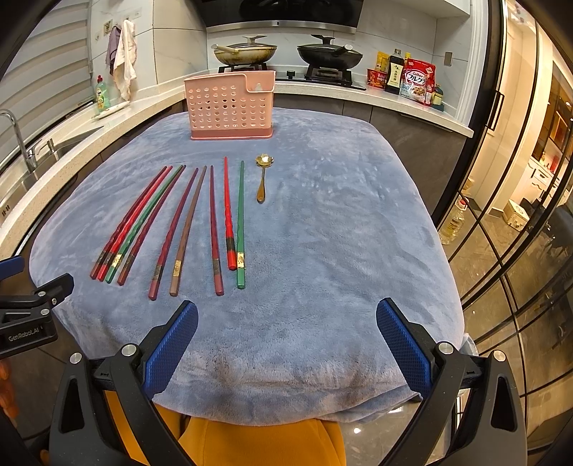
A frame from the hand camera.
**Question:** For this photo, is the surface at (168,145) or the surface at (288,58) closer to the camera?
**Answer:** The surface at (168,145)

**Question:** Give the 3D distance separating the surface at (351,266) and the surface at (288,58). A rough figure will do. Say it as you would aloud.
**Answer:** One thousand three hundred ninety-three millimetres

**Question:** Assess if the surface at (351,266) is at a larger distance from the camera than the surface at (236,143). True or false?
**Answer:** False

